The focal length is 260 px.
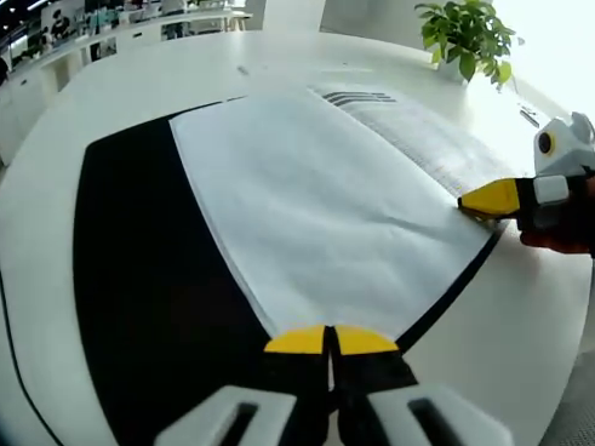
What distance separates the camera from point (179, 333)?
0.374 ft

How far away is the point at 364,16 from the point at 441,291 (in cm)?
335.8

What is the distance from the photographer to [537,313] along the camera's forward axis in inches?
4.96

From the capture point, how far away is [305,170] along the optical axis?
20.3cm

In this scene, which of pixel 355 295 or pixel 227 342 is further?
pixel 355 295

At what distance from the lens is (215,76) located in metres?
0.356

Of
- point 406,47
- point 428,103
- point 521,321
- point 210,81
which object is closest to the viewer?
point 521,321

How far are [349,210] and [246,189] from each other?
76 mm

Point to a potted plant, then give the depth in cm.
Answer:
(468, 34), 48.6 cm

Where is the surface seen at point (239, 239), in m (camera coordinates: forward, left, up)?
(0.156, 0.036, -0.010)

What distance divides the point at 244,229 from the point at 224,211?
22 millimetres

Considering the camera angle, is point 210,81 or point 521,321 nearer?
point 521,321

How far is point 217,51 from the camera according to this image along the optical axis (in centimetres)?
49.3

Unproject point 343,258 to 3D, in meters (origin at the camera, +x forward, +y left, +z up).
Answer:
(0.152, -0.028, -0.022)

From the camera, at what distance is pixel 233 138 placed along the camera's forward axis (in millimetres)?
228

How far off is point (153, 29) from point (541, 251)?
8.017 ft

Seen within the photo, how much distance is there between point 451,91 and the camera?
0.506 metres

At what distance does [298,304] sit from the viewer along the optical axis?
131 millimetres
